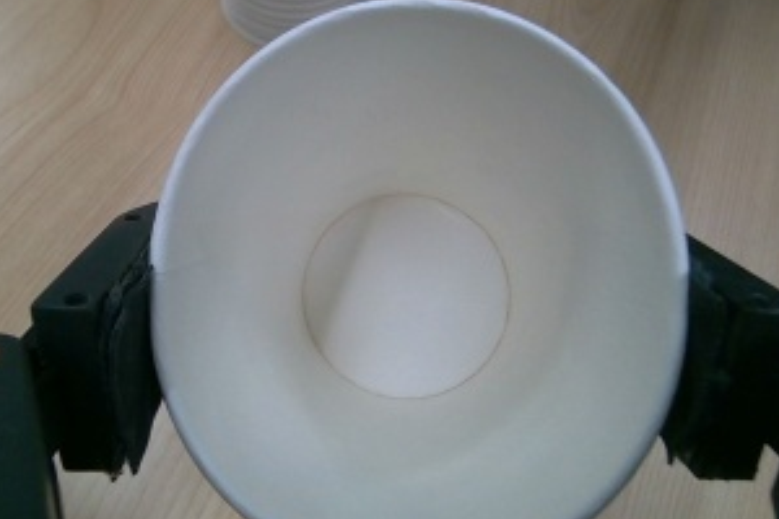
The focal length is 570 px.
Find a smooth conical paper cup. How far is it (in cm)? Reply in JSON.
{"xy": [416, 294], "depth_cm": 12.5}
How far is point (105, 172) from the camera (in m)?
0.240
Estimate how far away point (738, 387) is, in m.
0.071
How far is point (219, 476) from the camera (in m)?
0.075
